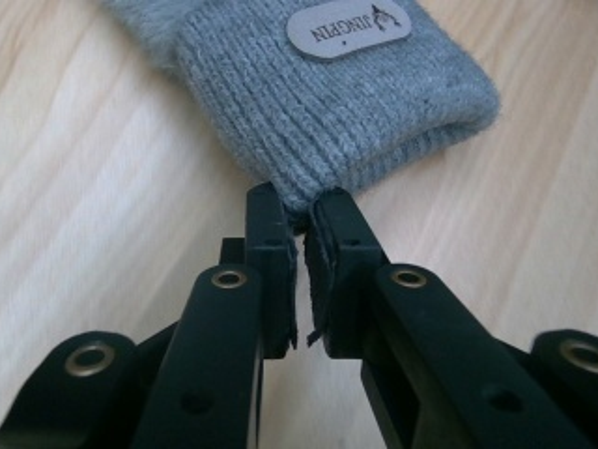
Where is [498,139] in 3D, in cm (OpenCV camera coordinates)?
(7.1, -3.1, 15.1)

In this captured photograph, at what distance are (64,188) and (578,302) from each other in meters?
0.164

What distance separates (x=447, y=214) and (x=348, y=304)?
0.069 meters

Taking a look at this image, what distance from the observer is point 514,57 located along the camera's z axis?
16.7 cm

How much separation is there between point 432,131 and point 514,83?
6.4cm

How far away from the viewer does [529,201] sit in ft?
0.477

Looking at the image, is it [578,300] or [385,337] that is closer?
[385,337]

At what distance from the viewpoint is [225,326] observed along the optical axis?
2.48 inches

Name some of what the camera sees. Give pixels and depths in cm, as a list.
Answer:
- grey mitten (339, 85): 11.5 cm

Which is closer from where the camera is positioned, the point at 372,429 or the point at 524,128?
the point at 372,429

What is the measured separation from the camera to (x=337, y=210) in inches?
3.69

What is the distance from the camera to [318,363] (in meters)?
0.114

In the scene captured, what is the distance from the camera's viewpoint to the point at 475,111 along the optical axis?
0.114 meters

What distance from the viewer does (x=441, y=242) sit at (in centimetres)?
13.4

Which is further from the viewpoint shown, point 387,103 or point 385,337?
point 387,103

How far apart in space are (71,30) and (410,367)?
0.145m

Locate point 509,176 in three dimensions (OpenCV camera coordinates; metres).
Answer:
(0.073, -0.017, 0.147)

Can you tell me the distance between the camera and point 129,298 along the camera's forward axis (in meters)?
0.109
